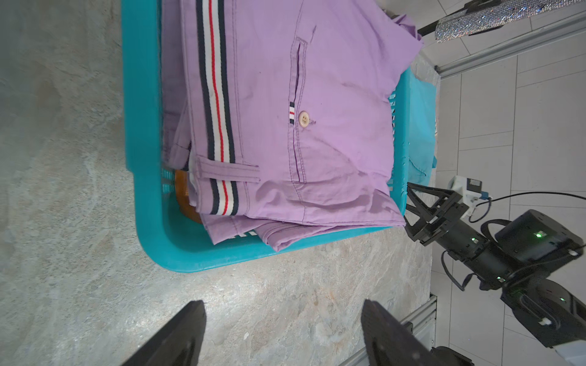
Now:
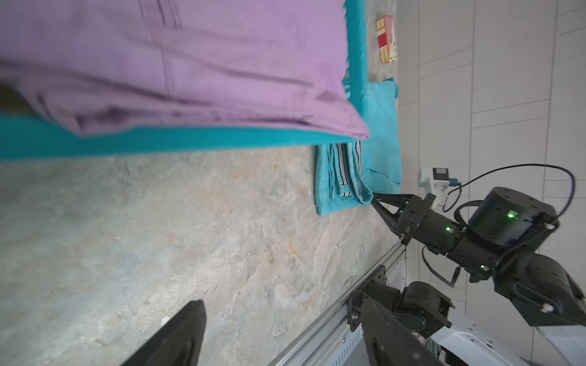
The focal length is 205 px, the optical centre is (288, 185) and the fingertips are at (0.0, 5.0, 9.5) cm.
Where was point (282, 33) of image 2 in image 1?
[352, 163]
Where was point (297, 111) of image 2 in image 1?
[360, 222]
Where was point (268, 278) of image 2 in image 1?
[312, 316]
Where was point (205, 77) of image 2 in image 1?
[319, 214]
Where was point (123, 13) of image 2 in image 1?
[285, 183]
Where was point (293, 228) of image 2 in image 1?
[334, 278]
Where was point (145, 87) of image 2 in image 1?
[294, 222]
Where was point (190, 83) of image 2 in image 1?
[312, 218]
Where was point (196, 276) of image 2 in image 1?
[267, 307]
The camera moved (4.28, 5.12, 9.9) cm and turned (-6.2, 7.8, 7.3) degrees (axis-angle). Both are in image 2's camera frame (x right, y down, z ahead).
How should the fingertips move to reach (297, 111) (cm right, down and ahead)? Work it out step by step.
In image 1: (360, 222)
Lens distortion: small, but non-square pixels can throw off triangulation
Depth ≈ 14.6 cm
Right of the camera ≈ 0.6 cm
Down from the camera ≈ -5.0 cm
Offset = (right, down, depth) − fingertips = (0.6, -5.0, 14.6) − (0.0, 5.0, 9.5) = (0.6, -10.0, 5.1) cm
Would closing now pinch that exact spot? no
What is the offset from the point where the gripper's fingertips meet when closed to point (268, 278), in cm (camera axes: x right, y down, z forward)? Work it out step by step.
In image 1: (312, 316)
Lens distortion: small
With the camera's turn undone = (312, 316) rotated by (6.2, -7.8, -7.3) degrees = (297, 283)
Parallax in x = 297 − 268 = 29 px
Pixels from centre = 297 − 288 = 9 px
Depth = (focal length × move right − pixels from centre × move ahead) / parallax = (205 × 4.28 − 9 × 9.9) / 29 = (877.4 − 89.1) / 29 = 788.3 / 29 = 27.2 cm
Right of the camera ≈ -2.7 cm
Down from the camera ≈ 11.5 cm
Offset = (right, down, depth) − fingertips = (-2.7, 11.5, 27.2) − (0.0, 5.0, 9.5) = (-2.7, 6.5, 17.7) cm
Would closing now pinch that exact spot? no
